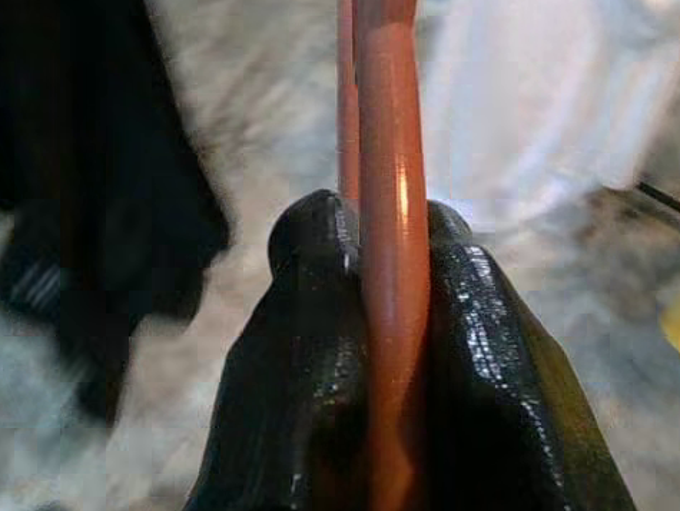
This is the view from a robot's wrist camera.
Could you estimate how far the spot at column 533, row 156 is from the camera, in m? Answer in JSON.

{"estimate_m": 0.815}

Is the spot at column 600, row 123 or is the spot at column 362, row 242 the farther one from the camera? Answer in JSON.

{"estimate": "spot at column 600, row 123"}

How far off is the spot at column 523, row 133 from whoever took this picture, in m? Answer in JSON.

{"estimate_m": 0.786}

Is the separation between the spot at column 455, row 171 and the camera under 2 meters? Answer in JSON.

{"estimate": true}

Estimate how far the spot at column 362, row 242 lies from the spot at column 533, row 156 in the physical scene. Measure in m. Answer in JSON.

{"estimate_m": 0.805}

